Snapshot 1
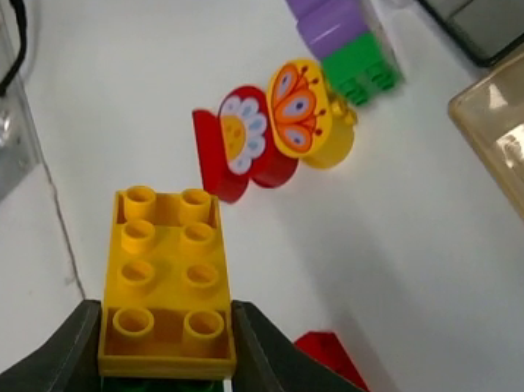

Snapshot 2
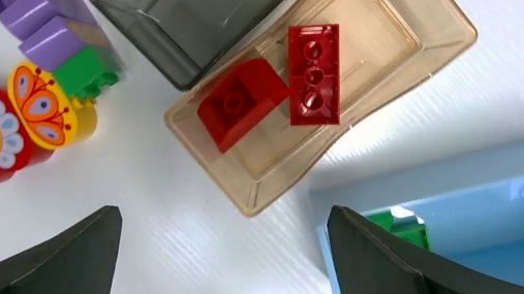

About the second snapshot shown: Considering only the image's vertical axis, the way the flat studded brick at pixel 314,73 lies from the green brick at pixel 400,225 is up.
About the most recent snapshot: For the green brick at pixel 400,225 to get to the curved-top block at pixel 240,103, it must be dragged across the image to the left.
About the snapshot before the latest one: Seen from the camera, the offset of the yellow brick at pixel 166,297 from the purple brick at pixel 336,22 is 87 millimetres to the left, 128 millimetres down and 165 millimetres back.
